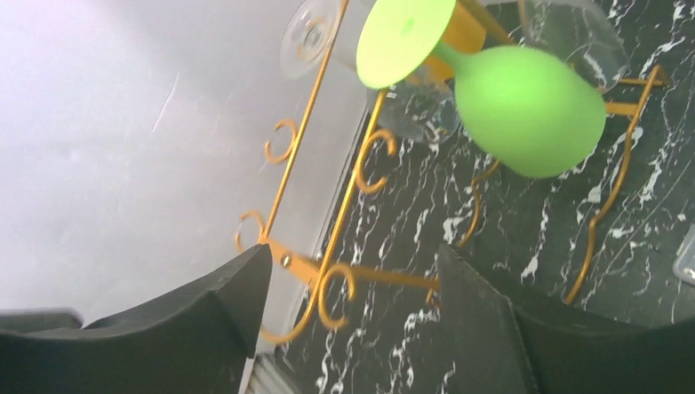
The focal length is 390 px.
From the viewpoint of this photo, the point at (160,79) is 57 centimetres away.
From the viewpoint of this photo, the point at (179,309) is 8 centimetres away.
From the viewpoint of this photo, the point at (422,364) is 53 centimetres away.
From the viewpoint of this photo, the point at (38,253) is 53 centimetres away.
